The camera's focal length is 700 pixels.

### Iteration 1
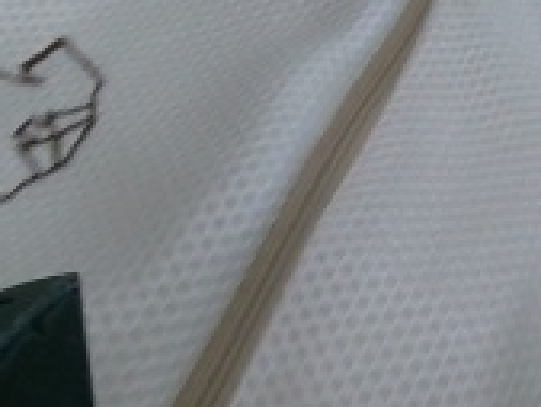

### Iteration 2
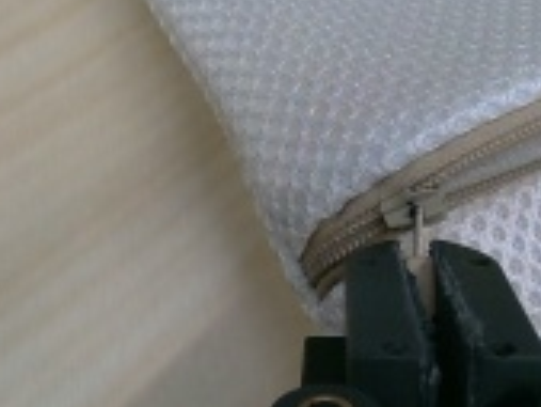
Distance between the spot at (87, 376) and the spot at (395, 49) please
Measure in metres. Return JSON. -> {"answer_m": 0.083}
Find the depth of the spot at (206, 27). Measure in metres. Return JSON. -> {"answer_m": 0.145}
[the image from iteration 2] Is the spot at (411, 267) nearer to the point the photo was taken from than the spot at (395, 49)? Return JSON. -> {"answer": true}
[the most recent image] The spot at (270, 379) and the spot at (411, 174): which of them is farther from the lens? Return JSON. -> {"answer": "spot at (270, 379)"}
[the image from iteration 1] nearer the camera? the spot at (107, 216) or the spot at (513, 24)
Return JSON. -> {"answer": "spot at (107, 216)"}
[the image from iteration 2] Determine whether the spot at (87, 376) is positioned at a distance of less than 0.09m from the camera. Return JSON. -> {"answer": false}
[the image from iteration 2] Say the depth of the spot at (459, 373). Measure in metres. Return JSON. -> {"answer_m": 0.076}
